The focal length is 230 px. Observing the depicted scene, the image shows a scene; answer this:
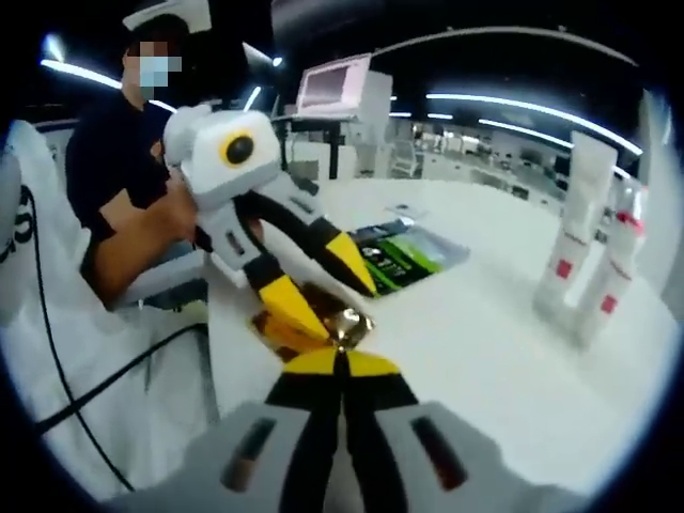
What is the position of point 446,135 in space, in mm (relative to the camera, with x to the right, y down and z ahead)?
(2549, -2875, 4469)

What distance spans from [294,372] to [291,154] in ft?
6.44

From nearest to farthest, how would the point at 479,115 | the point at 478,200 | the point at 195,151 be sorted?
1. the point at 195,151
2. the point at 478,200
3. the point at 479,115

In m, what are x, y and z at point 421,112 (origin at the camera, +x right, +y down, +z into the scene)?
(1.954, -3.420, 4.418)

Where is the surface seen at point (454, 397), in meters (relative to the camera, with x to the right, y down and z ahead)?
(0.064, 0.081, 0.096)

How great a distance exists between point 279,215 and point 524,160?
5.68m

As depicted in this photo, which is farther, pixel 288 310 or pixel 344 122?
pixel 344 122

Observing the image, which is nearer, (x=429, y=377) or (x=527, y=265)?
(x=429, y=377)

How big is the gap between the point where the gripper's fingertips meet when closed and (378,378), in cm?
4.5

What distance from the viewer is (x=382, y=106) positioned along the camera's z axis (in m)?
4.00

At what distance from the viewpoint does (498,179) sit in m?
2.21

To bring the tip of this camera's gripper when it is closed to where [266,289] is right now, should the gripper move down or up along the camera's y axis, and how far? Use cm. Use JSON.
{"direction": "up", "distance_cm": 3.4}

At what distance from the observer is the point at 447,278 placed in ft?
0.65

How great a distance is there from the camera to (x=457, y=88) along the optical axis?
3.33 m

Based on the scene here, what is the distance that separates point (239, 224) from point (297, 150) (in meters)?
1.91

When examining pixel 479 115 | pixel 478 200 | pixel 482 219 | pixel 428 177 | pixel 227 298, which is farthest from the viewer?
pixel 479 115

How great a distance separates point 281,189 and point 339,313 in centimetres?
10.3

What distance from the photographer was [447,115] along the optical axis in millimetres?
4255

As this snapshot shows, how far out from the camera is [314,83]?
682 millimetres

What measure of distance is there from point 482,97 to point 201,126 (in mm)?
5329

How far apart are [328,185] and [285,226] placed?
0.36m

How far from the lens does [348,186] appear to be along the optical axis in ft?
1.66

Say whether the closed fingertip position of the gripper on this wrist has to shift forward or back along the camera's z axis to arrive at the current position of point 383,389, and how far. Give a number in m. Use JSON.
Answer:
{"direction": "back", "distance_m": 0.052}

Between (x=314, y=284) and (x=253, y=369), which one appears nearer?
(x=253, y=369)

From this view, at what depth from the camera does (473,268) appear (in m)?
0.22

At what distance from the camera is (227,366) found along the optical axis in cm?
10.8

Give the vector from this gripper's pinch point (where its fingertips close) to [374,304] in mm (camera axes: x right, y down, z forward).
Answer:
(14, -17, 38)
